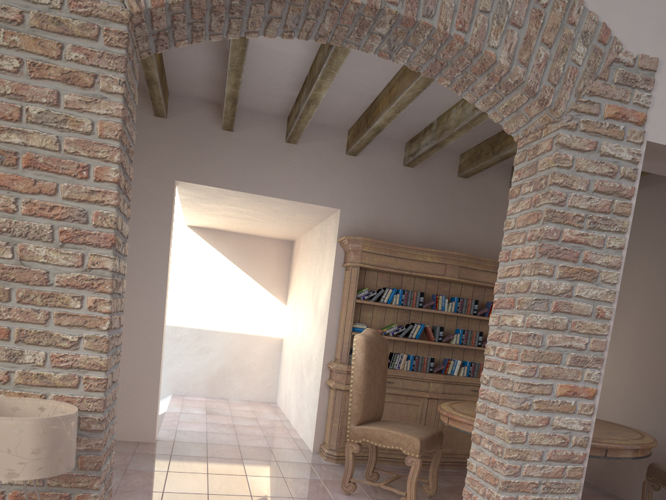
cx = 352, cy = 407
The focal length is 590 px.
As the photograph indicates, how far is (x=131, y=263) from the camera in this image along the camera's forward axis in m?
4.92

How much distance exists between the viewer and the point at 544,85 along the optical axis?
251 centimetres

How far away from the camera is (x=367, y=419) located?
4.36 meters

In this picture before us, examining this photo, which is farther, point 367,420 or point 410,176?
point 410,176

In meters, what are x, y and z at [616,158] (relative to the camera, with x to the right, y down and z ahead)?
(1.19, -1.12, 2.65)

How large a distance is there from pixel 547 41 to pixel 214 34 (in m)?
1.40

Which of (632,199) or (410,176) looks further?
(410,176)

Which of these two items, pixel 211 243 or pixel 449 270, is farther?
pixel 211 243

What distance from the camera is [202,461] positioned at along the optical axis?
15.7 feet

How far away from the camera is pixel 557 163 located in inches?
102

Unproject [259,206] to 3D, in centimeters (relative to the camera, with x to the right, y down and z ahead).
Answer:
(-89, -191, 560)

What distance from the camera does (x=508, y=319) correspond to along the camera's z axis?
2861mm

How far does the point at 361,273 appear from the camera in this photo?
5.36m

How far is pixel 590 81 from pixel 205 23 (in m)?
1.64

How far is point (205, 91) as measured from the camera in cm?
463

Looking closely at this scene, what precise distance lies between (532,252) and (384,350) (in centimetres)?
190

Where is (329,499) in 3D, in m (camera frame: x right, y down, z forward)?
(-0.17, 0.65, 4.21)

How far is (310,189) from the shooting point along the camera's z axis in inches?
203

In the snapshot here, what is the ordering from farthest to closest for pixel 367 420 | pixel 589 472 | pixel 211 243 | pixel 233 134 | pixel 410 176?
pixel 211 243 > pixel 589 472 > pixel 410 176 > pixel 233 134 > pixel 367 420

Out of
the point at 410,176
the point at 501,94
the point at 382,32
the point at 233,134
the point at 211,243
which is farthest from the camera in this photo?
the point at 211,243

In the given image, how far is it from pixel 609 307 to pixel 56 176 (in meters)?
2.38

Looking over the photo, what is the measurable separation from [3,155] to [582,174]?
91.6 inches

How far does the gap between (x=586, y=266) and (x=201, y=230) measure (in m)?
6.14
